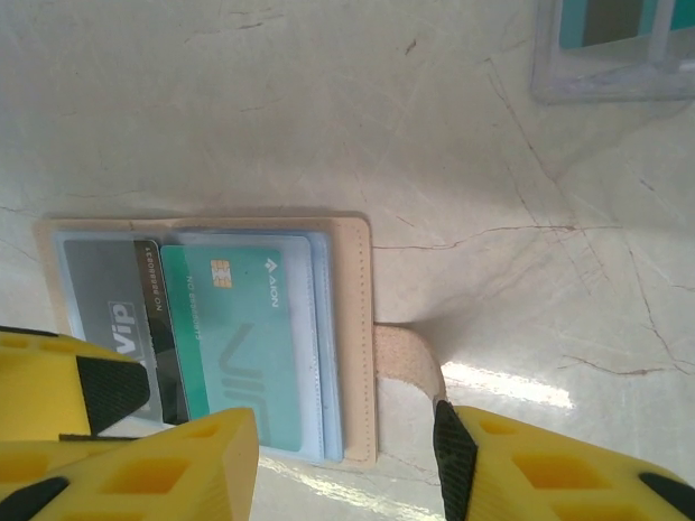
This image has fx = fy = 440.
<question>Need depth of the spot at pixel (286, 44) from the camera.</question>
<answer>15 cm</answer>
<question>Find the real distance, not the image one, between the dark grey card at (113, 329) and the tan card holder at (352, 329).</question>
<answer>11 cm</answer>
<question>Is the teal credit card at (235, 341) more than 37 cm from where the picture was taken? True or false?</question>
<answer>false</answer>
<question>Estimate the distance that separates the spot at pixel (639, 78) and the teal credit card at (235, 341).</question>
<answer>16 cm</answer>
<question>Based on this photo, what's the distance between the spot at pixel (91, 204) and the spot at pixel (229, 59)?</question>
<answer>9 cm</answer>
